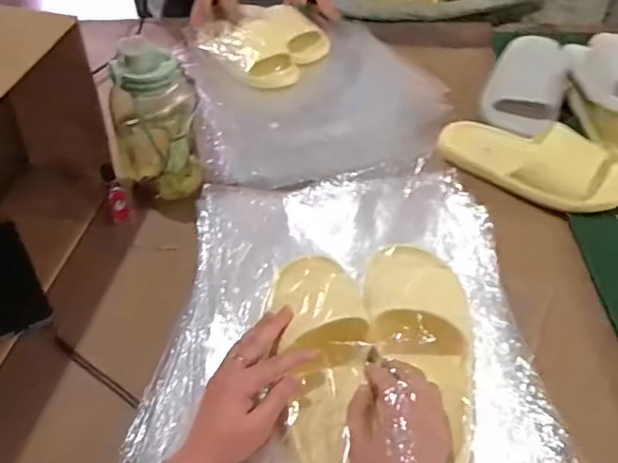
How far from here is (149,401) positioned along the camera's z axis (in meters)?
0.56

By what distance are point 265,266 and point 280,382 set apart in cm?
15.1

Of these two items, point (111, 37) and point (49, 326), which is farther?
point (111, 37)

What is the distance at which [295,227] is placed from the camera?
0.70 meters

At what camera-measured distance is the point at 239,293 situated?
0.62m

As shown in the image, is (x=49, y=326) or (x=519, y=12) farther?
(x=519, y=12)

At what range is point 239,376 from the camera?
0.52 m

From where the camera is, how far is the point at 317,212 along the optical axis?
70.4 centimetres

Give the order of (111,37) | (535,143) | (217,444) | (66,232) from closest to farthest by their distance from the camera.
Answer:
1. (217,444)
2. (66,232)
3. (535,143)
4. (111,37)

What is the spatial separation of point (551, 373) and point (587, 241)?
0.20 m

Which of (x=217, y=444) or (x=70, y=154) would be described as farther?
(x=70, y=154)

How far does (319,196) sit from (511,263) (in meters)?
0.25

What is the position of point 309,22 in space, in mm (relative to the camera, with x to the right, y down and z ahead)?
(-1, -378, 1035)

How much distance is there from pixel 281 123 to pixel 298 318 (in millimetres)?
395

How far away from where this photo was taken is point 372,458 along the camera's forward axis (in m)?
0.49

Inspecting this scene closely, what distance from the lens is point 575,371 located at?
0.62m

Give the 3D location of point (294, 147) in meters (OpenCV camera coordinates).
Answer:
(-0.024, -0.124, 0.846)

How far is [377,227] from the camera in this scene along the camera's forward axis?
0.69 metres

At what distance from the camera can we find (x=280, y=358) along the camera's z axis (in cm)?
53.5

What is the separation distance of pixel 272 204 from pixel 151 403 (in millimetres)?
277

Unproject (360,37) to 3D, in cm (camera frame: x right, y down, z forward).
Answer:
(9.1, -35.2, 105.1)

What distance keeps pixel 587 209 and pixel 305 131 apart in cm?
39.5

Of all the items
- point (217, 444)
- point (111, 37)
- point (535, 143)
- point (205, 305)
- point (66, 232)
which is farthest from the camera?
point (111, 37)
